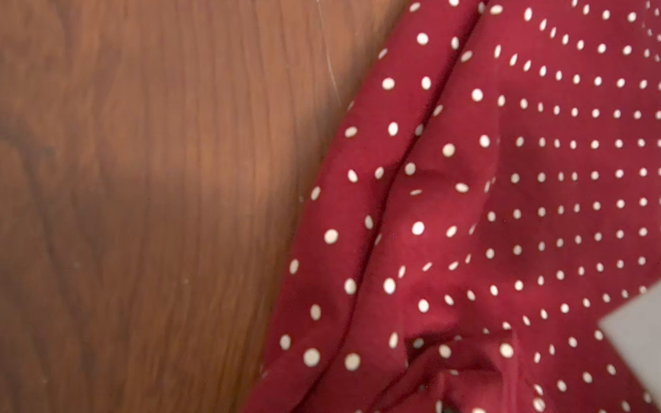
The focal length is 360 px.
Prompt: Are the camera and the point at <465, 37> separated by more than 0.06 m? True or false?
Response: True

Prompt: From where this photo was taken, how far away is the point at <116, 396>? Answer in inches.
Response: 3.4

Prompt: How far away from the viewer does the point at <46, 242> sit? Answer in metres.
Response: 0.084

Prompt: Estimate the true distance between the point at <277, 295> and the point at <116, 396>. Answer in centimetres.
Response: 4.1

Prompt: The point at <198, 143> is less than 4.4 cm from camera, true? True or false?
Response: False

